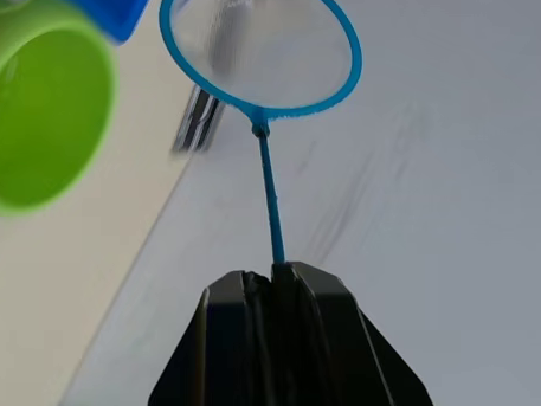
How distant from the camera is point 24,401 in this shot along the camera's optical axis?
1.713ft

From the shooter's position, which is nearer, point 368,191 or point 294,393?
point 294,393

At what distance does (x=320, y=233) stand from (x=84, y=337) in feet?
1.15

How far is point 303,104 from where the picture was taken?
0.17m

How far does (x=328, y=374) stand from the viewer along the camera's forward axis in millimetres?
62

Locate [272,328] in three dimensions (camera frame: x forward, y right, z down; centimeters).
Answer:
(7.4, 0.0, 2.0)

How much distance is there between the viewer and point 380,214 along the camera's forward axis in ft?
2.10

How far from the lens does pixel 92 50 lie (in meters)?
0.24

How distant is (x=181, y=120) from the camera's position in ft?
1.87

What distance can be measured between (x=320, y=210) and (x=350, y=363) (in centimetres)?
59.7

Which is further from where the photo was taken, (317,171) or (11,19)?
(317,171)

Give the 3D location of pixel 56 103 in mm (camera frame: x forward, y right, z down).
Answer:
(266, -126, -59)

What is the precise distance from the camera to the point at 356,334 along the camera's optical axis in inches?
2.69

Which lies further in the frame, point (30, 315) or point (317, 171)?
point (317, 171)

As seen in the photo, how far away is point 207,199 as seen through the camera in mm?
636

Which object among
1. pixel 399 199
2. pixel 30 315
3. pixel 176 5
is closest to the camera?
pixel 176 5

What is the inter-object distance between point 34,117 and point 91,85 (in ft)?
0.15

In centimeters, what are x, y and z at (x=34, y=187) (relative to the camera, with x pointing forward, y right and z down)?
(26.2, -13.8, -0.9)

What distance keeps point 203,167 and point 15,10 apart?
1.456 feet

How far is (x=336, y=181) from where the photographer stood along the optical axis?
659 millimetres

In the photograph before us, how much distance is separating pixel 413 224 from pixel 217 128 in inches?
11.60

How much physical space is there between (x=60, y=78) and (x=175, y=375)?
239 mm

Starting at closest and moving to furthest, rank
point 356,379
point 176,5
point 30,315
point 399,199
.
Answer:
point 356,379, point 176,5, point 30,315, point 399,199
